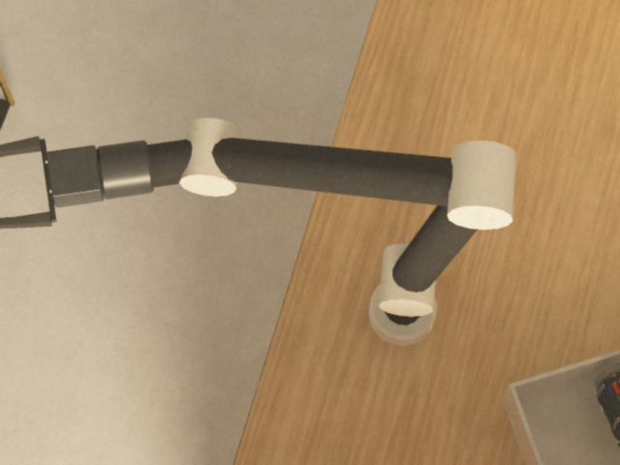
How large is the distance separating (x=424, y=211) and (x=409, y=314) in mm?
213

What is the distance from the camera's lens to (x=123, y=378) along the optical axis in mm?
2690

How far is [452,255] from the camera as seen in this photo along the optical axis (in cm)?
172.3

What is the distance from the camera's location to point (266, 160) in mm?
1726

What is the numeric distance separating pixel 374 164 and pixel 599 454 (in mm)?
551

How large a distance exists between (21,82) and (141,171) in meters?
1.174

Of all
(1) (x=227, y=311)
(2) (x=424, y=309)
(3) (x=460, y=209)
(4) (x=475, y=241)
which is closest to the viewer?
(3) (x=460, y=209)

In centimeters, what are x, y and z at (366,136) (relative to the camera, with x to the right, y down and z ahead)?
(7.5, -12.8, 210.4)

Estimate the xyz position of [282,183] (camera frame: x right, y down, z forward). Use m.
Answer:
(-0.030, -0.053, 1.725)

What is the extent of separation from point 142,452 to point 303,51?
788 mm

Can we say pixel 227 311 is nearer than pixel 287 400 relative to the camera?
No

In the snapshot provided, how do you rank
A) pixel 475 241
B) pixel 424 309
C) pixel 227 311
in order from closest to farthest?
pixel 424 309, pixel 475 241, pixel 227 311

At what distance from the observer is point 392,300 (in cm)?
185.4

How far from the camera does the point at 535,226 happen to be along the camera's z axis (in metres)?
2.060

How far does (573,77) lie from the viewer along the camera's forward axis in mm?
2133

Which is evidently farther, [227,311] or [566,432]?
[227,311]

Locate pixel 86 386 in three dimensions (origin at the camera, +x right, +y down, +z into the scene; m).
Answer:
(-0.378, 0.260, 2.686)

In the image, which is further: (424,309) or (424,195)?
(424,309)

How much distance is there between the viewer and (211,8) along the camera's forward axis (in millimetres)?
2928

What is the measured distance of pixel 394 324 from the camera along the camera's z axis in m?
1.979

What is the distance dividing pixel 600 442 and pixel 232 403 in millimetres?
867

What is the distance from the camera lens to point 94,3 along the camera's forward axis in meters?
2.931

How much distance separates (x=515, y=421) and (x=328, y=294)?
0.944ft
